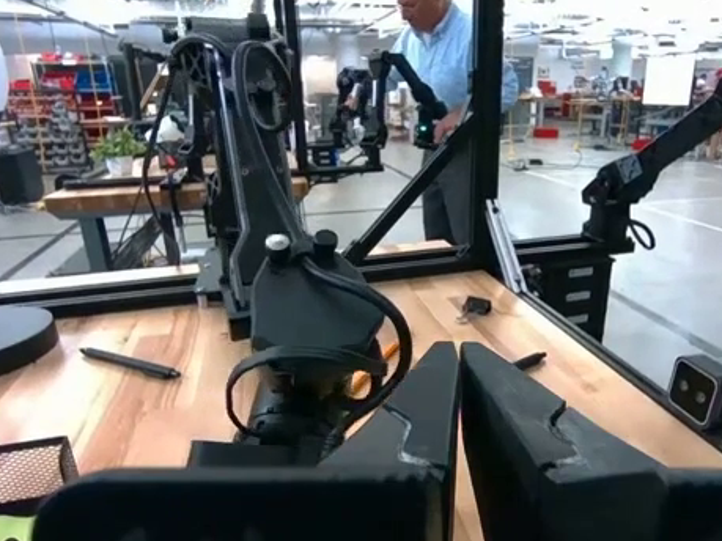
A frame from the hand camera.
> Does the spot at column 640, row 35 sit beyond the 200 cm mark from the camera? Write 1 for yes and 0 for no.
1
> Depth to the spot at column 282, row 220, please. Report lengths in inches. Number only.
12.7
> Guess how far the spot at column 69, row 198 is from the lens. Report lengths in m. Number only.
1.653
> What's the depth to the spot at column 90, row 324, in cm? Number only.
68.2
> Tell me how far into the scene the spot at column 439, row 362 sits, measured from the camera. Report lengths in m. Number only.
0.091
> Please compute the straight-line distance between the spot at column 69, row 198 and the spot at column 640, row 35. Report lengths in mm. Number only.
4886
